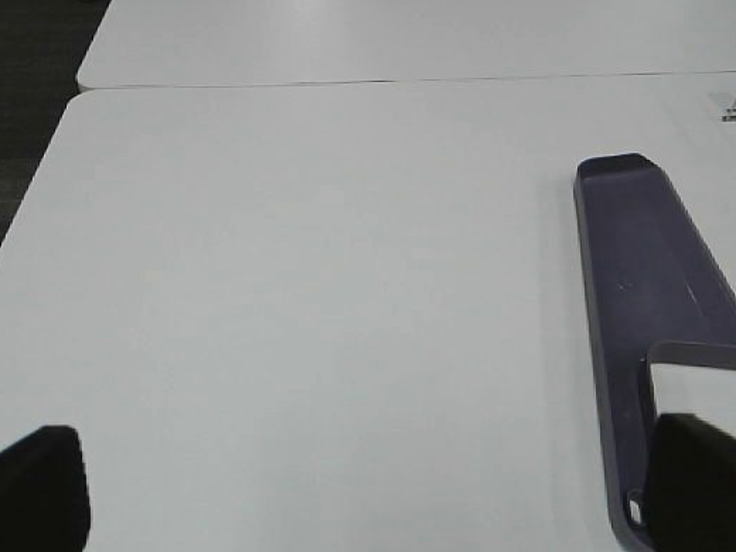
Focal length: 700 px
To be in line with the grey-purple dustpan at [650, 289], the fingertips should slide 20.8 cm to the right.
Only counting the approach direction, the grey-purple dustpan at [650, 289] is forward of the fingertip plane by 35.9 cm.
